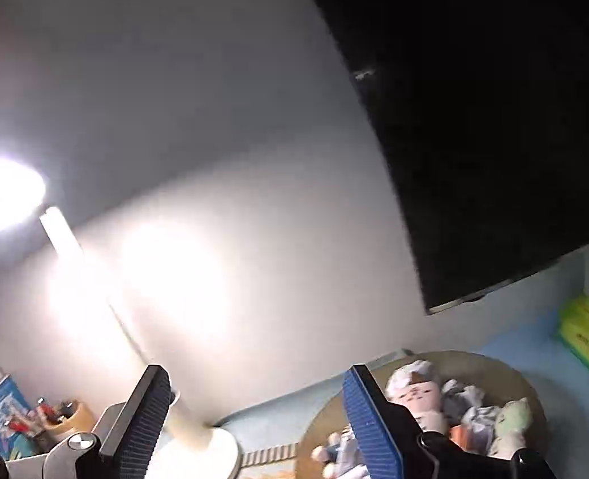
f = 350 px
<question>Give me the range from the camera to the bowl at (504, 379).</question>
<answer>Its depth is about 12.9 inches.</answer>
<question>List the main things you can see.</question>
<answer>Lamp, black panel, round container of soft items, cup of pens, yellow-green object, gripper fingers</answer>
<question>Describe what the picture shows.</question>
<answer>A tilted view from a gripper shows a lit white lamp against a pale wall, a large black screen-like panel, and a round container of small toys and crumpled items on a table.</answer>
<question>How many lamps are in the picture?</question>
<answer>One</answer>
